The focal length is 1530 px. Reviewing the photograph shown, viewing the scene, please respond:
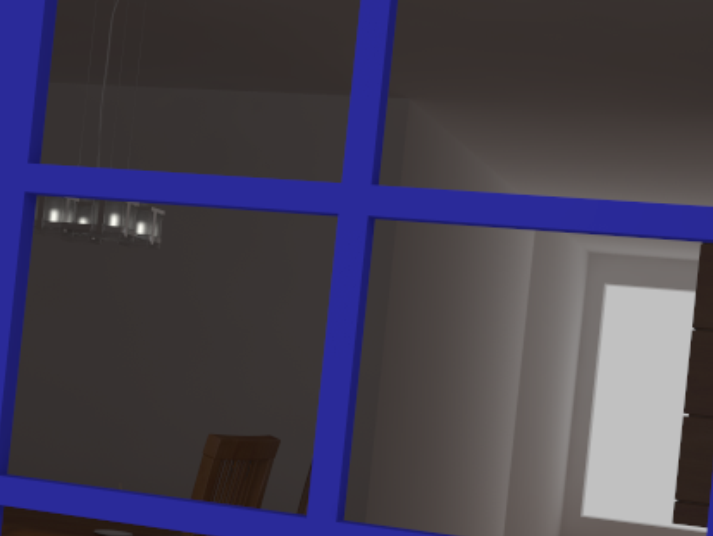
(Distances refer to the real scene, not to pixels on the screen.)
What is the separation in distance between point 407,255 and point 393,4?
5518mm

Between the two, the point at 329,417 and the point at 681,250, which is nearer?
the point at 329,417

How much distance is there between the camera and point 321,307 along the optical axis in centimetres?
688

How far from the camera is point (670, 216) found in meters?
1.45

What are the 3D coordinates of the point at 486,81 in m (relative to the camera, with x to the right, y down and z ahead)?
(0.53, -0.76, 6.34)

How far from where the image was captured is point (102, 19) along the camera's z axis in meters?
5.85

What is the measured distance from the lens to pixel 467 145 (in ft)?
26.4

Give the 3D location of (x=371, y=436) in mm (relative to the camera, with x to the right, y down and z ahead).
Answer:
(64, 750, 6763)

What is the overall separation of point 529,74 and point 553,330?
5.73 meters

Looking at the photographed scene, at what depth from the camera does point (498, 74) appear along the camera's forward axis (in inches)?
243

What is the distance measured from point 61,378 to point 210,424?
2.61ft

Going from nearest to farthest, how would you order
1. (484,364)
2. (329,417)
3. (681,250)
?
(329,417) → (484,364) → (681,250)

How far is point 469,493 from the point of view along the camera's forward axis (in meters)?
8.99

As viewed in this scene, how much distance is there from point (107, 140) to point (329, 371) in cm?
588

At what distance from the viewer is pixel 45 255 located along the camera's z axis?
286 inches

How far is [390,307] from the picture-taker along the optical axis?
6840mm

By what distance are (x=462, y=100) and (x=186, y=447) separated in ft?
6.57

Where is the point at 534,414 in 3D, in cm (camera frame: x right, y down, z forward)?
(129, 107, 1112)

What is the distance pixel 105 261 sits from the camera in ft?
23.6

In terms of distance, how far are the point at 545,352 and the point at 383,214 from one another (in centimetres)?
994

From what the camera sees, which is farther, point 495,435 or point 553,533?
point 553,533

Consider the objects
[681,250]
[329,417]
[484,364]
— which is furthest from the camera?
[681,250]
